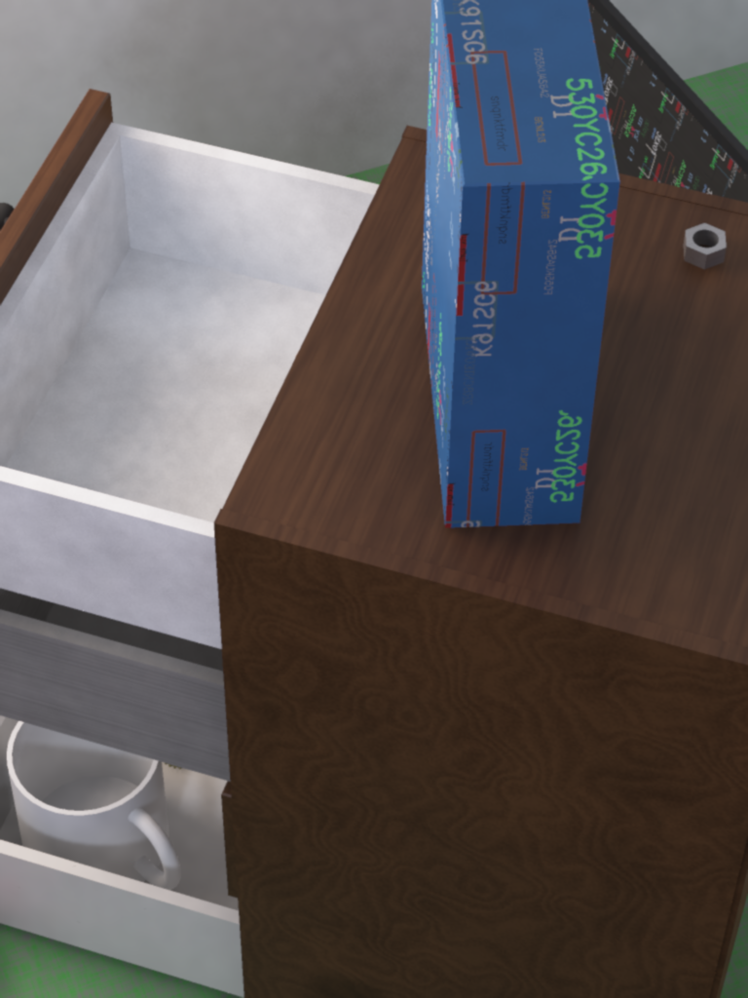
- Tell which is farther away: the box at (515,254) or the mug at (91,786).
A) the box
B) the mug
- B
- What distance is the nut at (706,239) from the camera at?
A) 2.53 metres
B) 1.18 metres
- B
- Does the spot at pixel (139,28) appear closer to the camera than the spot at pixel (1,361) in this picture?
A) No
B) Yes
- A
- From this vantage point, how far off is the spot at pixel (401,88)?
A) 2.77 metres
B) 1.86 metres
- B
- Who is nearer to the camera, the spot at pixel (210,229) or the spot at pixel (579,320)?
A) the spot at pixel (210,229)
B) the spot at pixel (579,320)
- B
- What's the z-distance of the spot at pixel (548,294) from the camera?
A) 0.96 metres
B) 2.02 metres
- A
